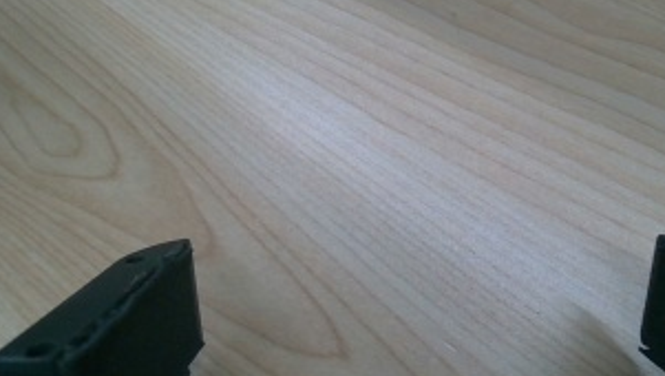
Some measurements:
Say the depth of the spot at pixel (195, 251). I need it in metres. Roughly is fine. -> 0.12 metres.
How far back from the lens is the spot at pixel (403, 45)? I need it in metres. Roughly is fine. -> Roughly 0.14 metres from the viewpoint.
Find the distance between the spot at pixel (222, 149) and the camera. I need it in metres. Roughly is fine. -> I'd estimate 0.13 metres.
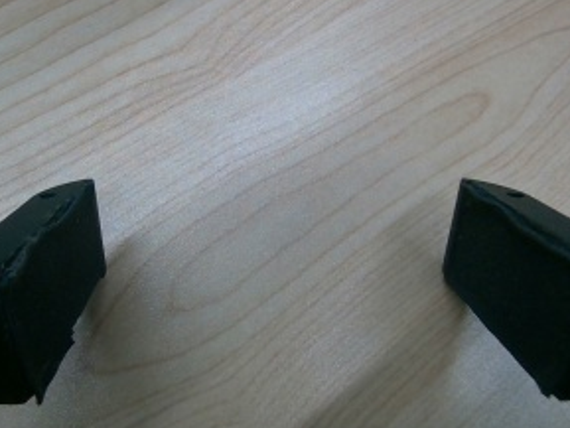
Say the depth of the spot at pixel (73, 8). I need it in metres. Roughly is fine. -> 0.13 metres.
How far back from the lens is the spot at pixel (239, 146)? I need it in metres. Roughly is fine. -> Roughly 0.11 metres from the viewpoint.
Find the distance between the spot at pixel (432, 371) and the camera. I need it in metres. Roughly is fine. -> I'd estimate 0.10 metres.
